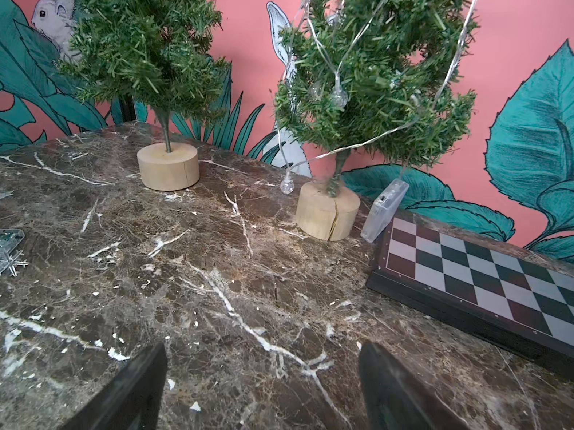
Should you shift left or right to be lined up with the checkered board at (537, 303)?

right

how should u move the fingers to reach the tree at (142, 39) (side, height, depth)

left: 14.3 centimeters, up: 13.5 centimeters, forward: 28.8 centimeters

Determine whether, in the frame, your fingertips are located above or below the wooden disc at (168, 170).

below

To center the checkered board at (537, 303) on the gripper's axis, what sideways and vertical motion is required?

right: 31.6 centimeters, down: 11.8 centimeters

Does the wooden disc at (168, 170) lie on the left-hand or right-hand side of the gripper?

left

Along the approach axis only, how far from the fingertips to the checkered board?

about 14.9 centimeters

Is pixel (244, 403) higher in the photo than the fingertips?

no

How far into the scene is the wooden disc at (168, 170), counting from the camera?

about 42.5 centimeters

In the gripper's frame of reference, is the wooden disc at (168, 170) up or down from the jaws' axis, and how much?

down: 3.3 centimeters

